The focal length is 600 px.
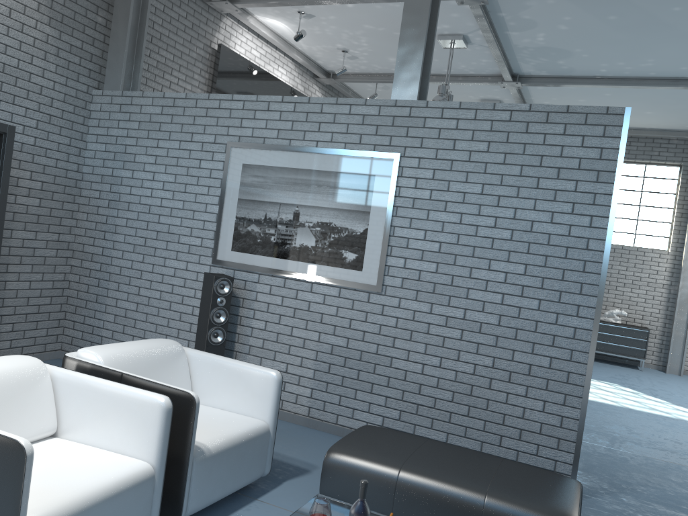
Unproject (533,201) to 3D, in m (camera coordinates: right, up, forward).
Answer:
(1.25, 0.37, 3.92)

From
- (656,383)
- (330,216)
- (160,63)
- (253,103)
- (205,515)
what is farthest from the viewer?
(656,383)

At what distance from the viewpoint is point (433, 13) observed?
4.47 metres

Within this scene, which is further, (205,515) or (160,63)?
(160,63)

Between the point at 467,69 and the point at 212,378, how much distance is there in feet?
20.5

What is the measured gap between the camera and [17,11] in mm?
4711

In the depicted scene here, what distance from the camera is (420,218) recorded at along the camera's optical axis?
166 inches

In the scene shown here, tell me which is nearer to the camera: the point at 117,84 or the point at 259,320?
the point at 259,320

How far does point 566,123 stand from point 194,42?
4.46m

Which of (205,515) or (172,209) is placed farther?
(172,209)

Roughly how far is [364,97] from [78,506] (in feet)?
30.3

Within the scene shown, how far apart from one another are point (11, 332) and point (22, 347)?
7.5 inches

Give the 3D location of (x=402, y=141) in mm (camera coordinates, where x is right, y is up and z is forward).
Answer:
(423, 838, 4285)

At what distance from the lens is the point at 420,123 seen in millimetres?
4239

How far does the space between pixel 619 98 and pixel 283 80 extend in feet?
15.8

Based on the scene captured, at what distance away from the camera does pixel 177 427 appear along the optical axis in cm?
271

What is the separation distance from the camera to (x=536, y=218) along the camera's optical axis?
391 centimetres

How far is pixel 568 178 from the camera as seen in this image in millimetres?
3841

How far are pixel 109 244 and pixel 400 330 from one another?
2.81 m

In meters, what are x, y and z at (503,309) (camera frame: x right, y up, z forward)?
(1.06, -0.34, 3.97)

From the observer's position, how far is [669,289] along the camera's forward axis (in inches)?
395

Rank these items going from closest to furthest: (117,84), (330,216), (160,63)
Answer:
(330,216), (117,84), (160,63)

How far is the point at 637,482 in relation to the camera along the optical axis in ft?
14.1
